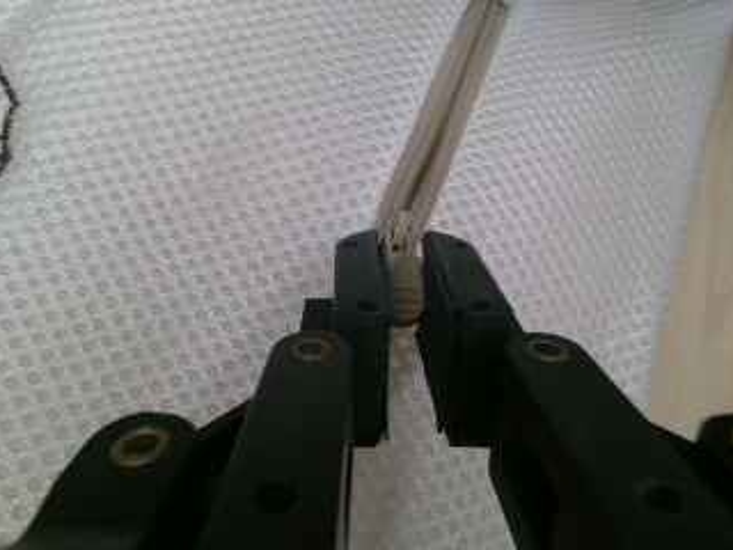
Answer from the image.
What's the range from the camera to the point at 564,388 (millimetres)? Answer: about 66 mm
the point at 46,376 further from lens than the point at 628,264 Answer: no
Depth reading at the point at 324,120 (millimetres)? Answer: about 143 mm
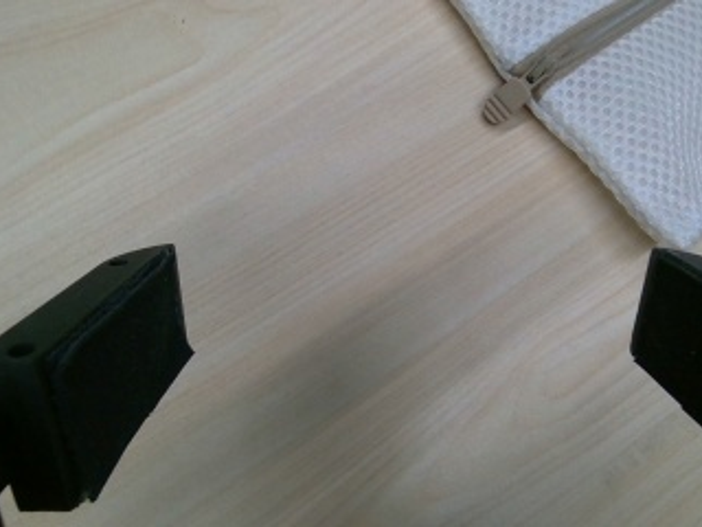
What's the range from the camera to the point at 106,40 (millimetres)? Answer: about 165 mm
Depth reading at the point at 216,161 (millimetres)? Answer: about 160 mm
